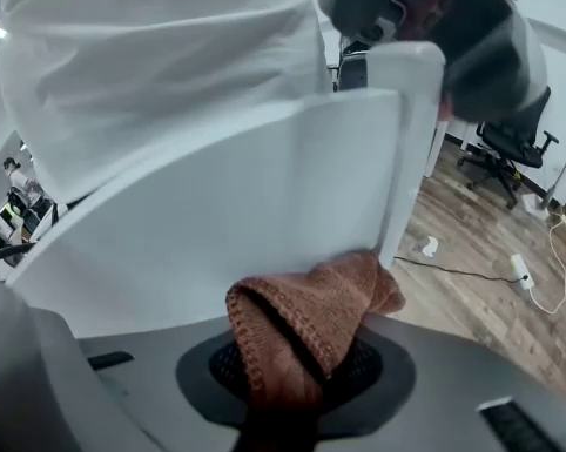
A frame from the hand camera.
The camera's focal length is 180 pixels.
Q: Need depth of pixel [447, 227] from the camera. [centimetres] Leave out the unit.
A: 81.8
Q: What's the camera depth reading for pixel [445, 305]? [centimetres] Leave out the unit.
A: 62.5
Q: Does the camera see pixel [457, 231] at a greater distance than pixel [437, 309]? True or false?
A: true
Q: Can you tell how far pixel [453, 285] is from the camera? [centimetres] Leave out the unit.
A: 65.1
